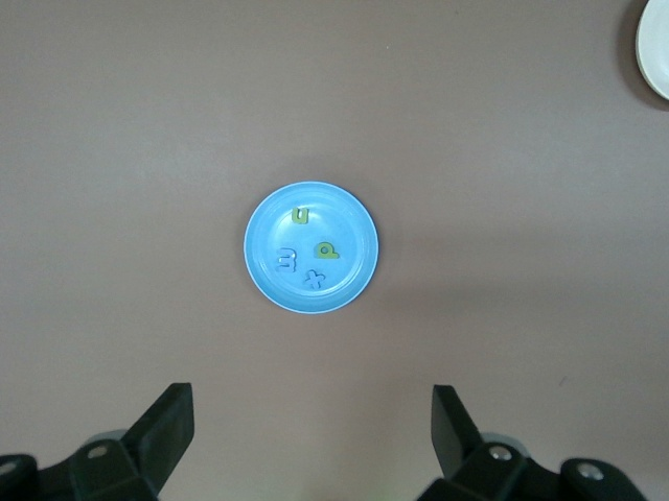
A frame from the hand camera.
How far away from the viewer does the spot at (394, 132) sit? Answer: 608 millimeters
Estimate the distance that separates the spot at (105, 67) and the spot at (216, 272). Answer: 342 millimeters
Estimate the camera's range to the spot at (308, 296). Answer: 629 millimeters
